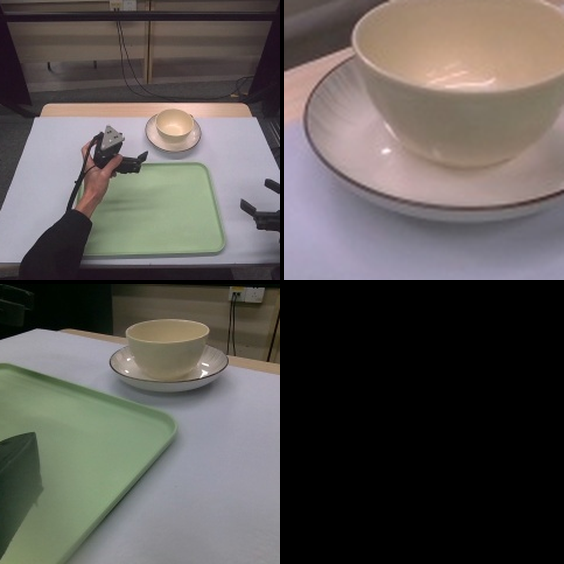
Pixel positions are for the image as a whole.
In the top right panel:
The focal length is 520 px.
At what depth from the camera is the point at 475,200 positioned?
264 mm

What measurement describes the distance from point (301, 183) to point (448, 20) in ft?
0.430

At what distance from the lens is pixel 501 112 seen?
0.231 metres

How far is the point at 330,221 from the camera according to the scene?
262 millimetres

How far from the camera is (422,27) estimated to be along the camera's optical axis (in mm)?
312

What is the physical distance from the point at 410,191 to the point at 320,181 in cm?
5.3

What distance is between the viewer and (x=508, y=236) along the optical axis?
0.822 feet

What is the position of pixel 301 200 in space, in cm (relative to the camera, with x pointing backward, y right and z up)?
(-27.6, -6.5, -3.3)

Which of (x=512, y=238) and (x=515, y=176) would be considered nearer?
(x=512, y=238)

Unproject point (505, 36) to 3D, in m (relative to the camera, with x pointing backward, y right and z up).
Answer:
(-0.313, 0.050, 0.062)

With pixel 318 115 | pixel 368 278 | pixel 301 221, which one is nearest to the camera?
pixel 368 278

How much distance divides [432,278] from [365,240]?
4.0 cm

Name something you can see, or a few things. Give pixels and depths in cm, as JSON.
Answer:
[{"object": "bowl", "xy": [467, 70], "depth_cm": 32.8}]

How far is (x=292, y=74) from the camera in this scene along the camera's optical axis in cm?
43.1

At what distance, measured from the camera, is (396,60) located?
12.04 inches

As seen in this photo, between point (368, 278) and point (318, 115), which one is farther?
point (318, 115)

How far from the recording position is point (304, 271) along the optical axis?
0.778 ft

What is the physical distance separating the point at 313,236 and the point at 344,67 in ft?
0.397
